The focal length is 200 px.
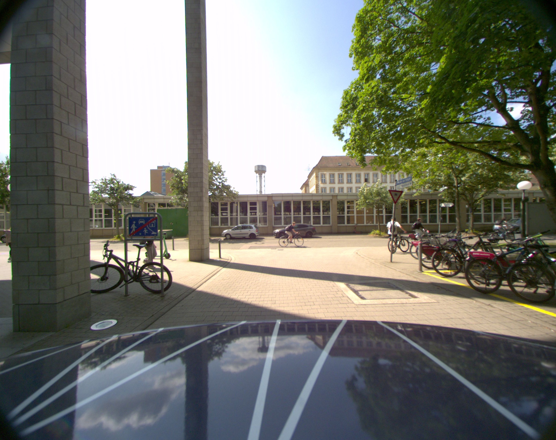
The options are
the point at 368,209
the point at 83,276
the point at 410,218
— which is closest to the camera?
the point at 83,276

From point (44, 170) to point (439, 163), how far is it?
46.4 ft

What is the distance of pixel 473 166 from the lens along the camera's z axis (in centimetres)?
1077

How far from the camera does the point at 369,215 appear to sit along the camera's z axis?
2375cm

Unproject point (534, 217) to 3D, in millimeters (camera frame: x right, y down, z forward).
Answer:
(9734, -164, 7450)

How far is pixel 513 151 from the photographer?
640 centimetres

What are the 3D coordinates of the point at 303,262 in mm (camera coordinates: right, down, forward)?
(1066, 1781, 8657)

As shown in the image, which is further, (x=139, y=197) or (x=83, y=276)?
(x=139, y=197)

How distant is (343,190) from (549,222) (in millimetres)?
59306

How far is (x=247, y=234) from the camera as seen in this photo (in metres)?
19.5

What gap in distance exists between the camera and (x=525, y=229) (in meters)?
7.49

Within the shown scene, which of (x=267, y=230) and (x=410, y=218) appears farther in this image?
(x=410, y=218)

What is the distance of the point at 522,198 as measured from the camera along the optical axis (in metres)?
12.0

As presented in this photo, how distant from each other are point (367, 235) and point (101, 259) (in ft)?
75.2

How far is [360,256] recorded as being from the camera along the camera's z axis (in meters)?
9.67

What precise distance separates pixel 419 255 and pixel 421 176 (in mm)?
7542

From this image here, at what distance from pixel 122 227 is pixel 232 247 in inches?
424

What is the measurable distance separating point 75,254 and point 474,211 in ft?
94.7

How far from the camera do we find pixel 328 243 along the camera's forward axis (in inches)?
623

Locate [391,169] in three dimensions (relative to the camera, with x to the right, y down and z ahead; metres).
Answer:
(5.58, -2.60, 9.66)

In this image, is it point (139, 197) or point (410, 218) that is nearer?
point (139, 197)

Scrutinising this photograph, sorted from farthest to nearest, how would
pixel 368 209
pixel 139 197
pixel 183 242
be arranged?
pixel 139 197 > pixel 368 209 > pixel 183 242

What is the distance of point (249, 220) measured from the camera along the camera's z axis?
2370 cm
